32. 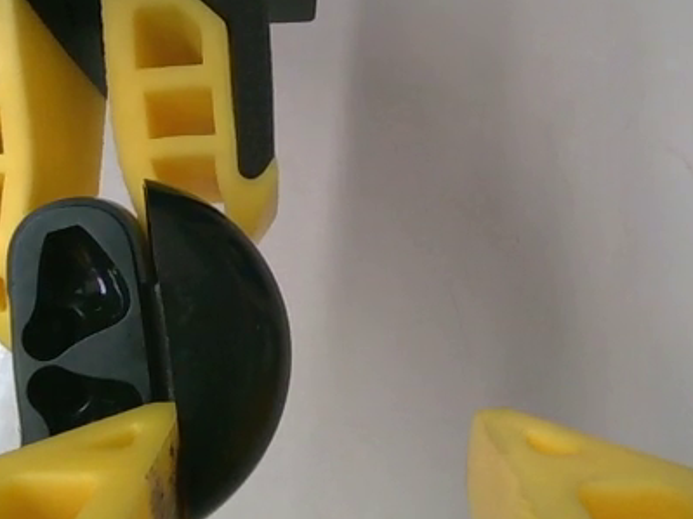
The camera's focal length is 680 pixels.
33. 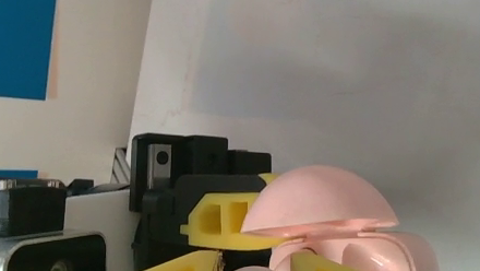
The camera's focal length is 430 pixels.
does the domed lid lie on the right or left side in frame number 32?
left
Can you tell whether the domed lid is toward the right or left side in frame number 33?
right
